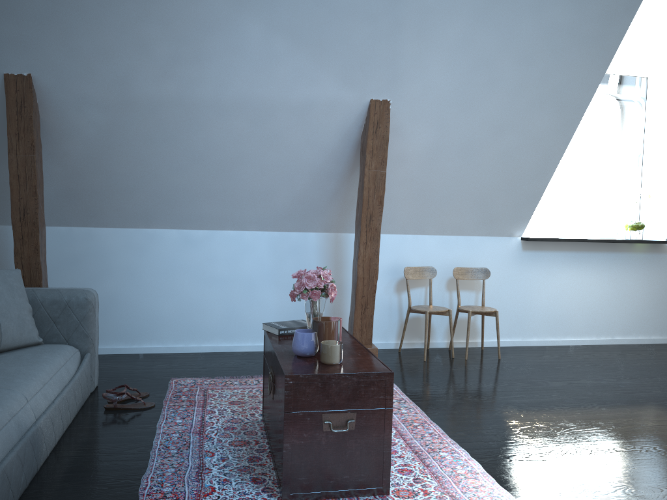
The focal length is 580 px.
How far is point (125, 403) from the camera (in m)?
3.125
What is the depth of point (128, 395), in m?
3.272
